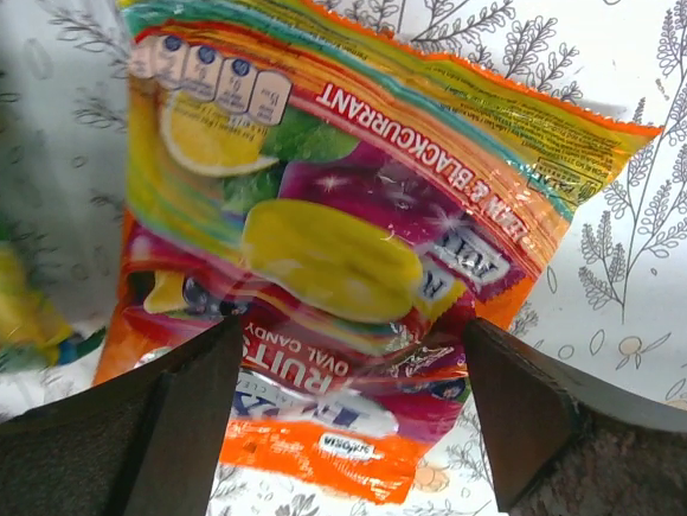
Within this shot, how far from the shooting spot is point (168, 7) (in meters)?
0.109

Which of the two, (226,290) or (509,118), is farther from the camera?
(226,290)

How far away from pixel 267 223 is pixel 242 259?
0.014 meters

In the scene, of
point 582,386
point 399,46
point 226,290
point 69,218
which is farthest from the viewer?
point 69,218

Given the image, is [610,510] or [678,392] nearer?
[610,510]

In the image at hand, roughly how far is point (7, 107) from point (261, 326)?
10.4 centimetres

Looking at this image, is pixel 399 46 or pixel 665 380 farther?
pixel 665 380

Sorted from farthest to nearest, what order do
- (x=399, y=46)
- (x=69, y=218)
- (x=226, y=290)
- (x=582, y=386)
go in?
1. (x=69, y=218)
2. (x=226, y=290)
3. (x=399, y=46)
4. (x=582, y=386)

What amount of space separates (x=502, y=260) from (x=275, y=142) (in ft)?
0.232

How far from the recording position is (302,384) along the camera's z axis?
0.154 meters

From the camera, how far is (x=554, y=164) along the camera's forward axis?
4.71 inches

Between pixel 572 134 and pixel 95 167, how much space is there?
0.144 m

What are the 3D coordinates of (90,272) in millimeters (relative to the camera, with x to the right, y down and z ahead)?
(-94, 5, 173)

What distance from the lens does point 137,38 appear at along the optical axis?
0.368 feet

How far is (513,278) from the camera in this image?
0.447 feet

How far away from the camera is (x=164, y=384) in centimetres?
9.2

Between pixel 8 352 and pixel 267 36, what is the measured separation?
4.69 inches

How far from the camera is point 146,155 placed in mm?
124

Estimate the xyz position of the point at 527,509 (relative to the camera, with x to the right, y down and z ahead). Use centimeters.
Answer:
(3.9, 5.3, 9.5)

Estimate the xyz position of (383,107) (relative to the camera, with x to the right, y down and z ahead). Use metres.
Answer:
(0.010, -0.036, 0.113)

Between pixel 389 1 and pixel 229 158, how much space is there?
0.195 ft

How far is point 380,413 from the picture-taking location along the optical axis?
6.36 inches

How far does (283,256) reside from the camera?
4.98 inches
